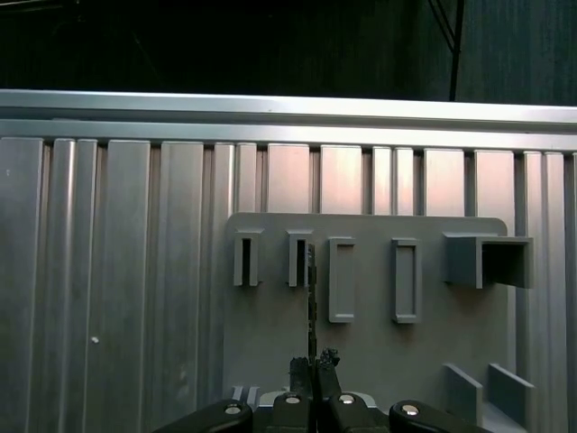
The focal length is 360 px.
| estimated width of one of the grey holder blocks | 2 cm |
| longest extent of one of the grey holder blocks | 6 cm |
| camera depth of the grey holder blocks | 25 cm |
